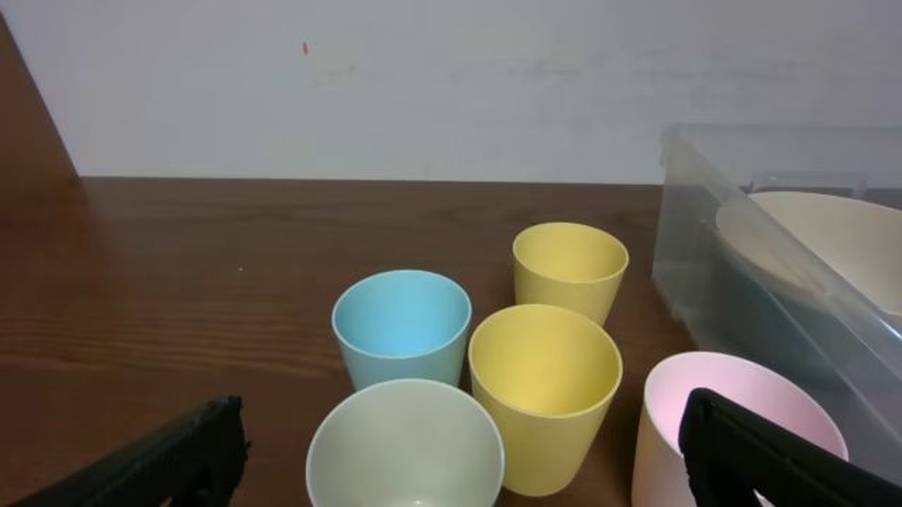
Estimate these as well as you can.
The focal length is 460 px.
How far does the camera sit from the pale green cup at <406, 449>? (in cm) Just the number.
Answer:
21.9
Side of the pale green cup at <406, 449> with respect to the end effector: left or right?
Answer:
left
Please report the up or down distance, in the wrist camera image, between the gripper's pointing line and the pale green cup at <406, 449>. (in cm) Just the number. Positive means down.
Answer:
+10.8
